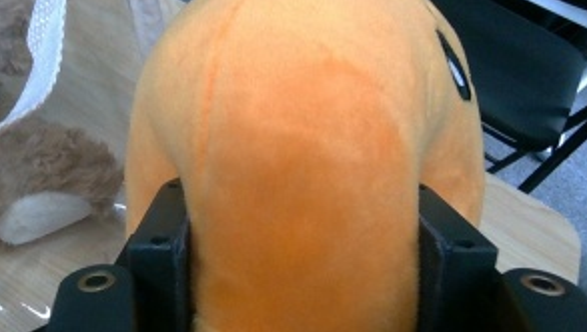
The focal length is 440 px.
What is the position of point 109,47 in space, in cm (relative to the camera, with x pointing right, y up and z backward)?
(-15.5, 10.0, -35.7)

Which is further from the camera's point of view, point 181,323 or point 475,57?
point 475,57

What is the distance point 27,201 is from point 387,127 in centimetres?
19.4

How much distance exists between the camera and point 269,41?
0.081m

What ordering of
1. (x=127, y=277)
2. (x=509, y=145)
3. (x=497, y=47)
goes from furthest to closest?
(x=497, y=47)
(x=509, y=145)
(x=127, y=277)

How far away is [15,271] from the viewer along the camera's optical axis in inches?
8.88

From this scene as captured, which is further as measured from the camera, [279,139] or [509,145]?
[509,145]

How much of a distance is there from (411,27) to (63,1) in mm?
102

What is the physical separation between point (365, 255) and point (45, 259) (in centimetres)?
22.5

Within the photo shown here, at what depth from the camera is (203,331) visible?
0.262 feet

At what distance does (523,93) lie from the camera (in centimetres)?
81.4

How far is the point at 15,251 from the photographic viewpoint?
9.16 inches

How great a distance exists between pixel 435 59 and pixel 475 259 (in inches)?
1.79

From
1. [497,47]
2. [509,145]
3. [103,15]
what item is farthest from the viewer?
[497,47]

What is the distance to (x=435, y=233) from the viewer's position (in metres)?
0.081

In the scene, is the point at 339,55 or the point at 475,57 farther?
the point at 475,57

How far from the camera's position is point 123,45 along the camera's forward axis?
0.363 metres

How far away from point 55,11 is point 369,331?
0.129 meters

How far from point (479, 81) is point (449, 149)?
0.760 meters

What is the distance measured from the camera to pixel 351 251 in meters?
0.077

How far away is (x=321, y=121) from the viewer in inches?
3.04

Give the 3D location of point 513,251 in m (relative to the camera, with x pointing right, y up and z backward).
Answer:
(0.163, -0.064, -0.340)

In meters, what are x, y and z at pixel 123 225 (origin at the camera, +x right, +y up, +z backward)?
(-0.107, -0.037, -0.262)
